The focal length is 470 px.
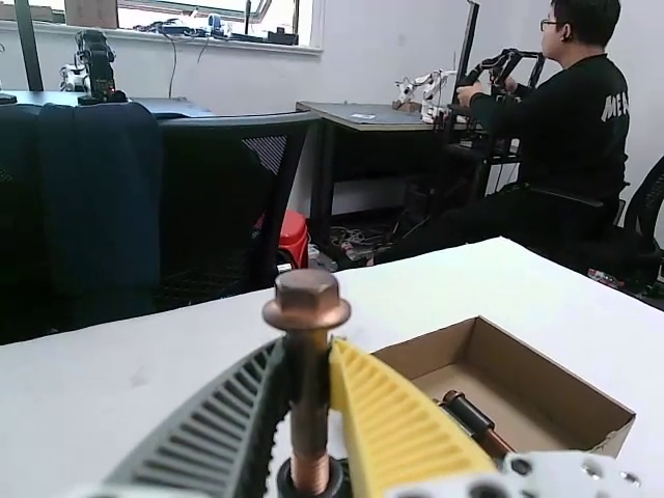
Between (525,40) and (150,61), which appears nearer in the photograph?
(150,61)

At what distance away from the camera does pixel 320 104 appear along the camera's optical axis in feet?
8.335

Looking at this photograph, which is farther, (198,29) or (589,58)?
(198,29)

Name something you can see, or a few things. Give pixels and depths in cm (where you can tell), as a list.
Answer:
- chairs [94,208]: 61.0 cm
- glaring window [167,15]
- bolt [305,300]: 12.4 cm

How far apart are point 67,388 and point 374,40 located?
2.570 meters

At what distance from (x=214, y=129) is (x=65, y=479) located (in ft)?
1.656

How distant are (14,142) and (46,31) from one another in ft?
5.384

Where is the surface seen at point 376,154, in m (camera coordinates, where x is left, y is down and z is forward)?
(-0.238, -0.549, 2.654)

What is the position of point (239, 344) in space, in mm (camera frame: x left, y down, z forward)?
(111, 110, 547)

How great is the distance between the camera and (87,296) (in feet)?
2.186

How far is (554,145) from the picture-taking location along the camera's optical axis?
1537 millimetres

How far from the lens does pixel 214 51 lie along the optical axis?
2232 millimetres

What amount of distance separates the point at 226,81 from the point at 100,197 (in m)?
1.883

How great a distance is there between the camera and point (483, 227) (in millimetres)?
1656

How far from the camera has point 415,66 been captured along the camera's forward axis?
2.818 meters

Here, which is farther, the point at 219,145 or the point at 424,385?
the point at 219,145

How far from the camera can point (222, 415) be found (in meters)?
0.102

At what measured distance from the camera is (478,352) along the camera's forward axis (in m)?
0.545
